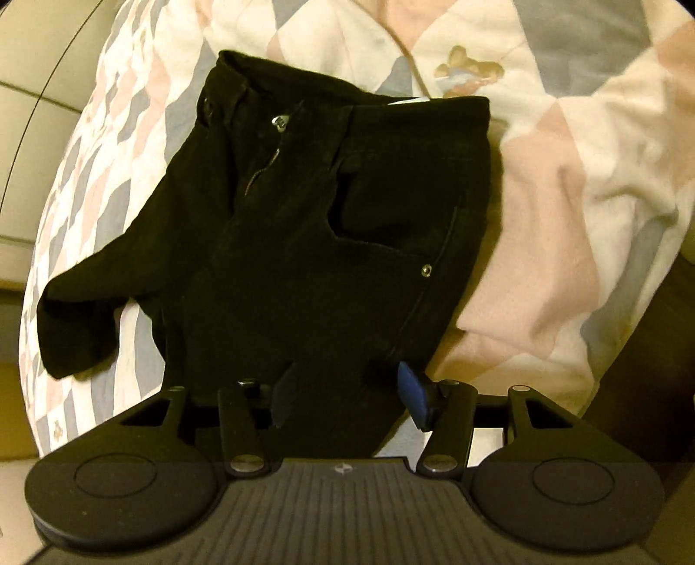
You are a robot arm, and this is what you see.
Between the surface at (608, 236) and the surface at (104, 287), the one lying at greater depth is the surface at (104, 287).
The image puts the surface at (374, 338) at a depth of 18 centimetres.
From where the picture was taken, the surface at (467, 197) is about 17 centimetres away.
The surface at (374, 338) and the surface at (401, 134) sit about 12 centimetres from each other.
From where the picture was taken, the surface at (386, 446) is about 19 centimetres away.
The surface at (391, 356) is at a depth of 18 centimetres.
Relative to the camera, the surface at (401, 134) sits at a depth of 18 centimetres.
